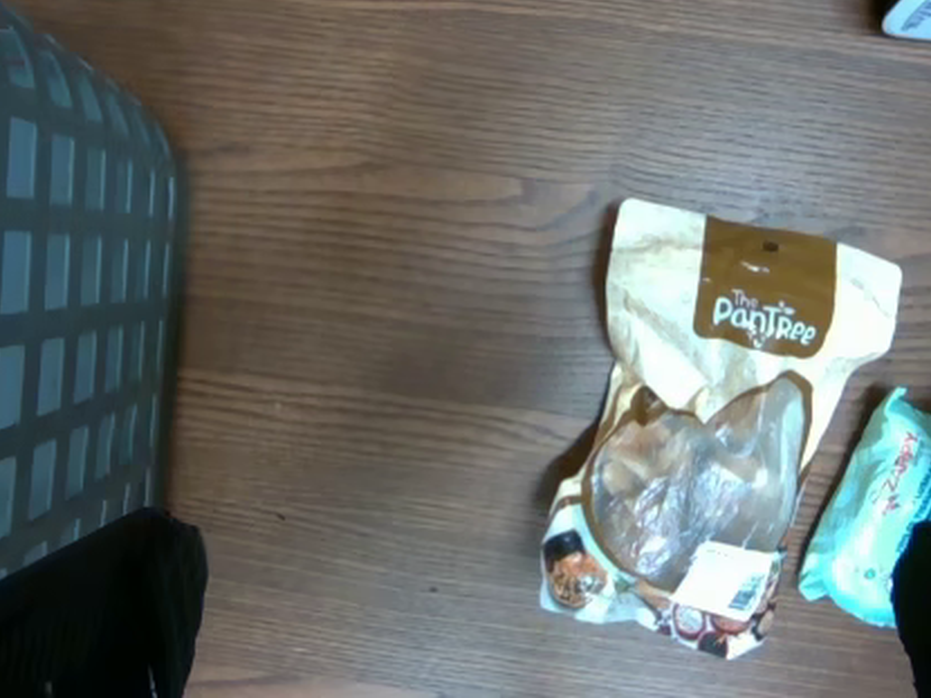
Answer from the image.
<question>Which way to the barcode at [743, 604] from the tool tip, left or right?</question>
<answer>Right, as far as I can tell.</answer>
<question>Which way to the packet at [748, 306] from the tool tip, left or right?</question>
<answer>Right, as far as I can tell.</answer>
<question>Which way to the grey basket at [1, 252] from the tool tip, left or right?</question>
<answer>Left, as far as I can tell.</answer>
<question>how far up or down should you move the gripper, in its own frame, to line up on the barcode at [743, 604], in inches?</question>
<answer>It's 9.3 in down in the gripper's frame.</answer>
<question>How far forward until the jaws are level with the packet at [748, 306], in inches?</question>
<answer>Roughly 9.5 in ahead of the tips.</answer>
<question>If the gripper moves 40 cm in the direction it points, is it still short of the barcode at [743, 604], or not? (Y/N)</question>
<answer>N</answer>
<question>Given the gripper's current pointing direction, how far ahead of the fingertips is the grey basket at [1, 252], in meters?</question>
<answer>Close to 0.131 m.</answer>
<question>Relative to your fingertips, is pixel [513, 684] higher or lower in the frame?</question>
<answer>In the frame, pixel [513, 684] appears lower than the fingertips.</answer>
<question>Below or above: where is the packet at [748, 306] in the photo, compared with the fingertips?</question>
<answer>The packet at [748, 306] appears above the fingertips in the photo.</answer>
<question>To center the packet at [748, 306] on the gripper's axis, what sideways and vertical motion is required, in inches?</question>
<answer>Move the gripper 4.0 in right and 3.4 in down.</answer>
